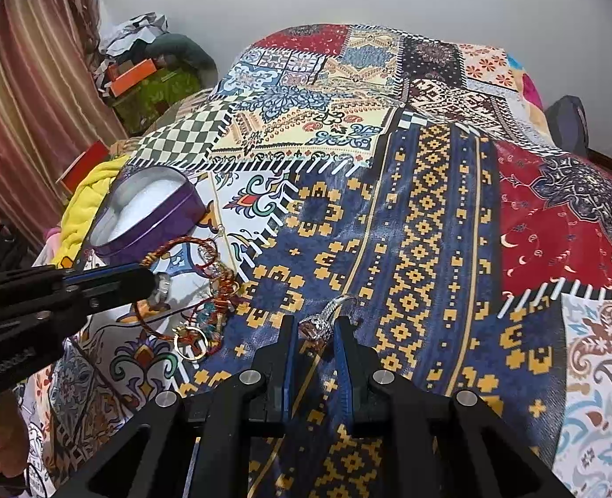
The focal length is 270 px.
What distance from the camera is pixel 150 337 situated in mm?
147

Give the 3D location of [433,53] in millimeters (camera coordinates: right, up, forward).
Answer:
(282, 441, 444)

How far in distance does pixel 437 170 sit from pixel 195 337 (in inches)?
7.47

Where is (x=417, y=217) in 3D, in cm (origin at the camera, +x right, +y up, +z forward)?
(7.1, 2.0, 16.4)

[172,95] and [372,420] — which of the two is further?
[172,95]

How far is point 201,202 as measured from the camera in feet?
0.666

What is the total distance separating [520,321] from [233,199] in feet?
0.682

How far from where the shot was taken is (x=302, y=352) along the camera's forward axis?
0.128 m

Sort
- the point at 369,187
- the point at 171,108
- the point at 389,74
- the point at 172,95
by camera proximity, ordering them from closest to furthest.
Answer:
the point at 369,187 → the point at 389,74 → the point at 171,108 → the point at 172,95

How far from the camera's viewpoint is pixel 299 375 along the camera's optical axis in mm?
121

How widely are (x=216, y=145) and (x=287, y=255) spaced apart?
0.538ft

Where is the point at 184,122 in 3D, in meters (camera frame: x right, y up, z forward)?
(-0.147, 0.153, 0.281)

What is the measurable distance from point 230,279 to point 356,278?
77 mm

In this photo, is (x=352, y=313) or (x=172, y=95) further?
(x=172, y=95)

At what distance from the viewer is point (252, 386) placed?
0.237ft

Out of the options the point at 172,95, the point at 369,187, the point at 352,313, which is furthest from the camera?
the point at 172,95

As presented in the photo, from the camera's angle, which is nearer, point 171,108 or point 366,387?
point 366,387

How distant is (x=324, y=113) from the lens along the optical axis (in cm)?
22.7

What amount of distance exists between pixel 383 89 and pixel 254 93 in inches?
10.74

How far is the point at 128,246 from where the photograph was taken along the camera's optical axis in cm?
16.8

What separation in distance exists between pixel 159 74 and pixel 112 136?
535 mm

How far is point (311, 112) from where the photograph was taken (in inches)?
9.07

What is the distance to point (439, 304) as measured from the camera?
0.132m
